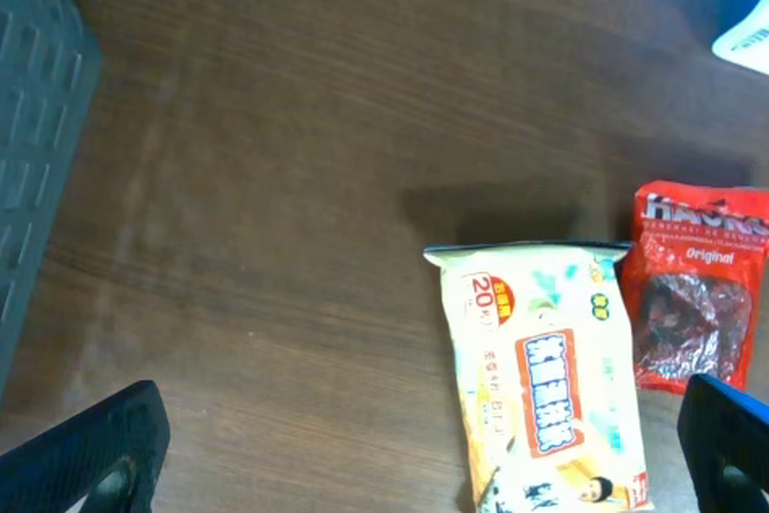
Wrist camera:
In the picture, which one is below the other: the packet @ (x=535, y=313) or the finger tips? In the picture, the finger tips are below the packet @ (x=535, y=313).
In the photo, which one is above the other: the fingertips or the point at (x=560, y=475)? In the photo, the fingertips are above the point at (x=560, y=475).
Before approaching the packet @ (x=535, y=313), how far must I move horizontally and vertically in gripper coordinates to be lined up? In the gripper's frame, pointing the fingers straight at the packet @ (x=535, y=313) calls for a shift of 71 millimeters to the right and 131 millimeters down.
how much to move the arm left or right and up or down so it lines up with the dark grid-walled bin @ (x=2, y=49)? Translate 192 millimeters to the left and 39 millimeters up.
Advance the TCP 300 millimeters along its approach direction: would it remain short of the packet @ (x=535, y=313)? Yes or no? no
